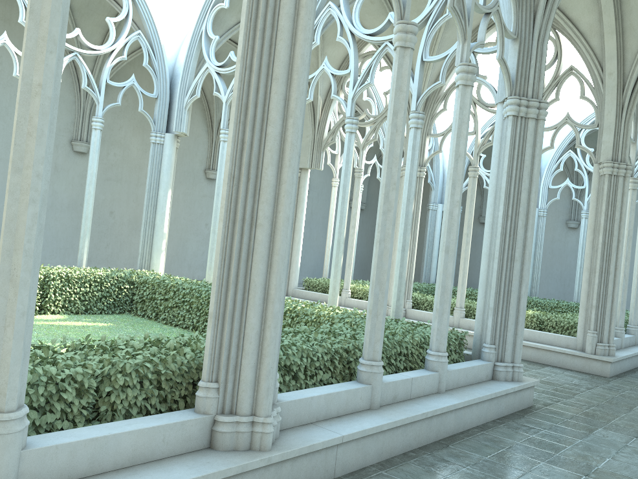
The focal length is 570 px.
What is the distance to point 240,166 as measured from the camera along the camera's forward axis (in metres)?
4.07

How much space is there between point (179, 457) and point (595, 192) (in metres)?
10.2

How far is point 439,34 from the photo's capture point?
12.8 metres

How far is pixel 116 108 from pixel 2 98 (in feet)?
10.1

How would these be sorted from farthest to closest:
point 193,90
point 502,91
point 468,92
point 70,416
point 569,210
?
point 569,210 → point 193,90 → point 502,91 → point 468,92 → point 70,416

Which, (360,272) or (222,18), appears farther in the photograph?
(360,272)

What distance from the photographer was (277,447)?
4125mm

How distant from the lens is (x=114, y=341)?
15.5 ft

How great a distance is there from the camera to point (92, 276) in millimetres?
11131

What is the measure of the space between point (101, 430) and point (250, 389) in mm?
1019

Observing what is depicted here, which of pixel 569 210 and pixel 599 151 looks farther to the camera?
pixel 569 210

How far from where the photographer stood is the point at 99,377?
3.92 m

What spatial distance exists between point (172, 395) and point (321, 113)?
13.0 meters

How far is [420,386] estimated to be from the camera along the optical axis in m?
6.09

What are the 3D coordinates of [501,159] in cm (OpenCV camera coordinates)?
(244, -107, 765)

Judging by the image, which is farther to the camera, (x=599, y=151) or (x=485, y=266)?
(x=599, y=151)

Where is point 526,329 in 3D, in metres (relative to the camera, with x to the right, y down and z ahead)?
(4.39, 1.90, 12.12)

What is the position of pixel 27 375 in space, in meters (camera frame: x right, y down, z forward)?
(-1.57, 0.73, 3.10)

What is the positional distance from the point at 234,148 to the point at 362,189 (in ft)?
49.5

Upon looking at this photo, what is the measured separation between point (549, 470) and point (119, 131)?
15.1 m

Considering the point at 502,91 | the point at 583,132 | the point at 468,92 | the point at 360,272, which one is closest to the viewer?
the point at 468,92

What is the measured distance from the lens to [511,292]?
24.7 feet

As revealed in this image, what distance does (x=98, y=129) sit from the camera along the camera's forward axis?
1204 cm
